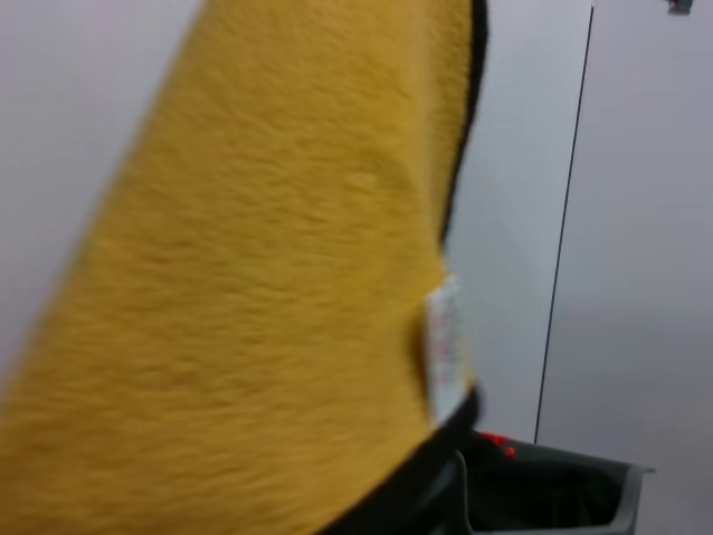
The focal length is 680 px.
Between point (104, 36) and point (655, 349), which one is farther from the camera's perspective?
point (655, 349)

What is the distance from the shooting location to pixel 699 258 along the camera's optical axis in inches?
32.85

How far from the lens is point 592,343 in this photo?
86.1 cm

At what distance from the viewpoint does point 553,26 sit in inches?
35.24

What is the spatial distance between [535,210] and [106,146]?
0.573 m

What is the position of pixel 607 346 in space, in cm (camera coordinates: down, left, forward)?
(9.8, -31.0, 85.2)

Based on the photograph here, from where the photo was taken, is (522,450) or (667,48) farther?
(667,48)

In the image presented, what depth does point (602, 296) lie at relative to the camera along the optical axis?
87.2 centimetres

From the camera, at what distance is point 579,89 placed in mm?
946

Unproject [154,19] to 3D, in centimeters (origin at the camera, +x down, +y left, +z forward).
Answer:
(-16.8, 13.7, 46.4)

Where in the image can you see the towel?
(277, 288)

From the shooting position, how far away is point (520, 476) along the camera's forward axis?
44.4cm

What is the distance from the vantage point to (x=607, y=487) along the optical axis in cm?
42.8

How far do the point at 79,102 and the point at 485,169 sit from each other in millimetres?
477

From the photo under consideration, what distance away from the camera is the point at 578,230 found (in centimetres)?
91.1

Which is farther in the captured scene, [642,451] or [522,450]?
[642,451]

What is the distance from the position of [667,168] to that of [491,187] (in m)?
0.259

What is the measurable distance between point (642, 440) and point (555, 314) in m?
0.182
